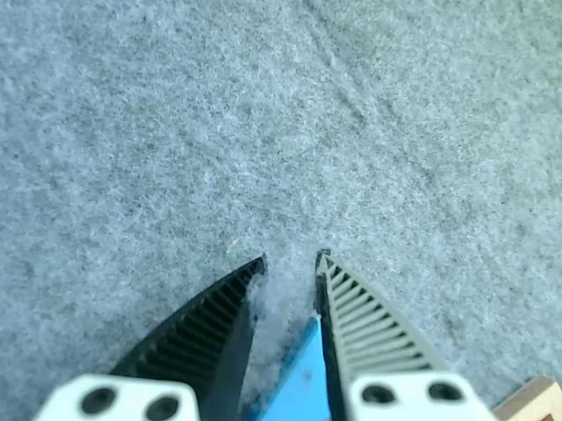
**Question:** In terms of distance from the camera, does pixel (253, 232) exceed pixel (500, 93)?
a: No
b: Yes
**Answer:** a

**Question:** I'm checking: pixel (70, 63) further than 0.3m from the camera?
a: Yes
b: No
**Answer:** b

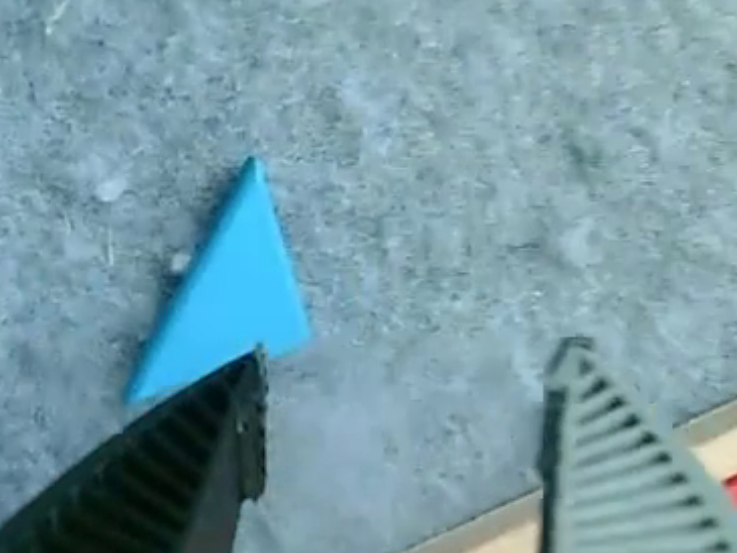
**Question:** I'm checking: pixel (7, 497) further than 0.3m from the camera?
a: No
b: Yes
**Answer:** a

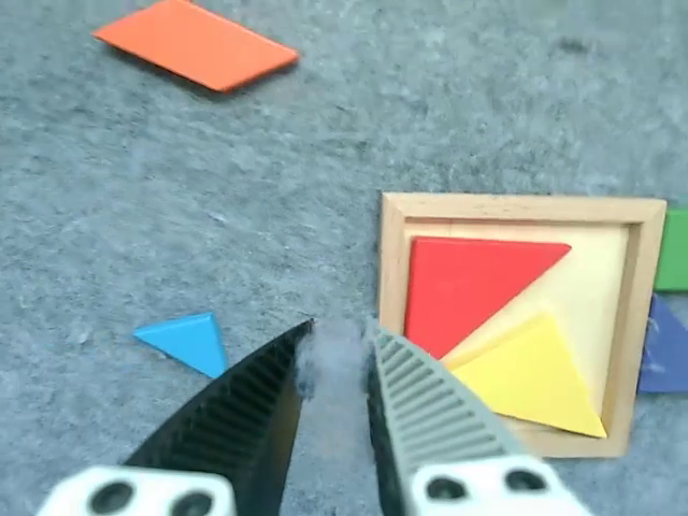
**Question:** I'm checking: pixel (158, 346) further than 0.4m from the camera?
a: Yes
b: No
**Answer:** b

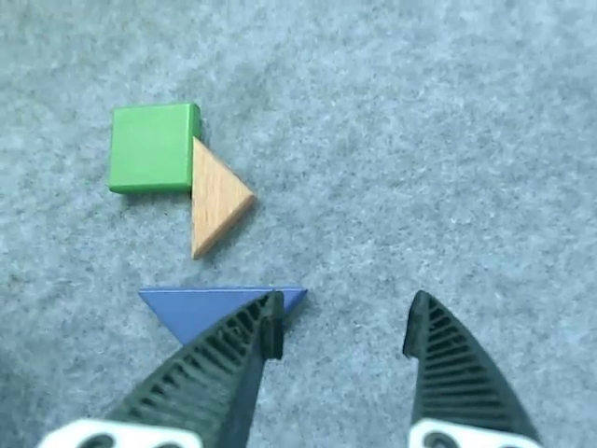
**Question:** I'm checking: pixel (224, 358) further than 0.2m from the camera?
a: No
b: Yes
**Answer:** a

